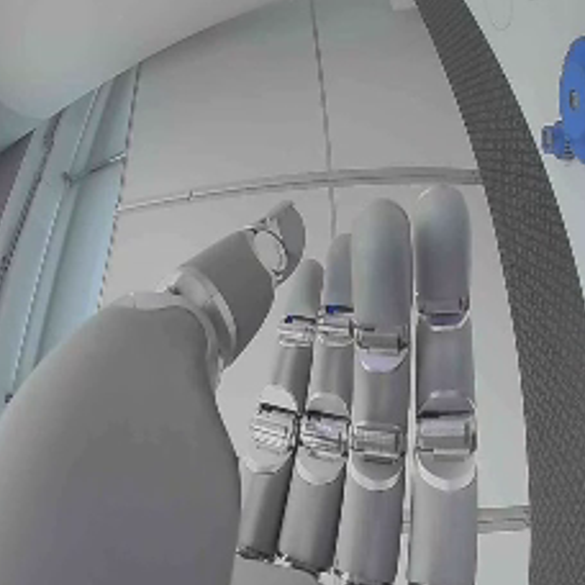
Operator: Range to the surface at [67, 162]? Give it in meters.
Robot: Estimated at 1.996 m.
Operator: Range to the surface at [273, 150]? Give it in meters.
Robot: Estimated at 1.308 m.
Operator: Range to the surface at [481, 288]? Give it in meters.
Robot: Estimated at 1.033 m.
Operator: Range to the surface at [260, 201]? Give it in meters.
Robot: Estimated at 1.234 m.
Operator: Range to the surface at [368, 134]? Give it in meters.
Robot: Estimated at 1.269 m.
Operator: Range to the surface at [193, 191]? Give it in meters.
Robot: Estimated at 1.305 m.
